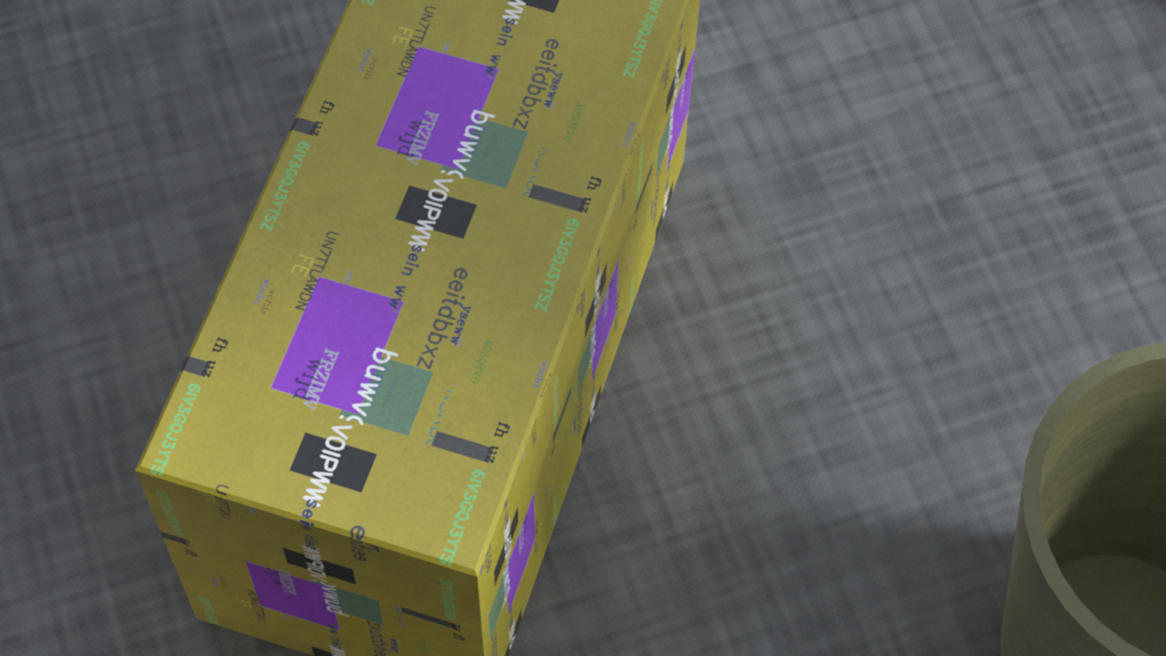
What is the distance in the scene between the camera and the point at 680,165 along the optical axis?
19.32 inches

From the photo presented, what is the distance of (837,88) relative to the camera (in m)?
0.506

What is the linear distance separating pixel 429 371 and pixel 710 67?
150 mm

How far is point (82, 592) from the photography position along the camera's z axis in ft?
1.467

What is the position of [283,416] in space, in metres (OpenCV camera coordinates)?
(-0.052, 0.015, 0.382)

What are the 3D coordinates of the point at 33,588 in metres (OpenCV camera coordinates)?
(-0.112, 0.053, 0.448)

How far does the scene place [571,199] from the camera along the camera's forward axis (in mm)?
403

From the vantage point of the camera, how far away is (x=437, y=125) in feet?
1.347

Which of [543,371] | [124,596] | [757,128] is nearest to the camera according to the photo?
[543,371]

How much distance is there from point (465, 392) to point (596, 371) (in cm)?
6.8

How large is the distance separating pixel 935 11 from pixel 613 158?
0.460 feet

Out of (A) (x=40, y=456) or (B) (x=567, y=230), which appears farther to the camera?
(A) (x=40, y=456)

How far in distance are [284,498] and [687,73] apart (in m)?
0.135

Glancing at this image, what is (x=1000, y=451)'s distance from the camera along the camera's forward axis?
1.524ft

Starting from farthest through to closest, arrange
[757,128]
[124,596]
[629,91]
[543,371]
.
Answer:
[757,128], [124,596], [629,91], [543,371]

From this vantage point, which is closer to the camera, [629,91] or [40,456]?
[629,91]

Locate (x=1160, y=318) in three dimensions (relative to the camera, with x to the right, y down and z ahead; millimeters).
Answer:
(126, -2, 480)

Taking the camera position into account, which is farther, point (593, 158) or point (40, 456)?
point (40, 456)

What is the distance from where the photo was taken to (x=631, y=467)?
462 millimetres

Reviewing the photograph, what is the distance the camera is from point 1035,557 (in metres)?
0.373

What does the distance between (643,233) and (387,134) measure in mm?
73

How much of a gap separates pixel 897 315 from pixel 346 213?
13.7 centimetres

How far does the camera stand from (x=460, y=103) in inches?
16.25
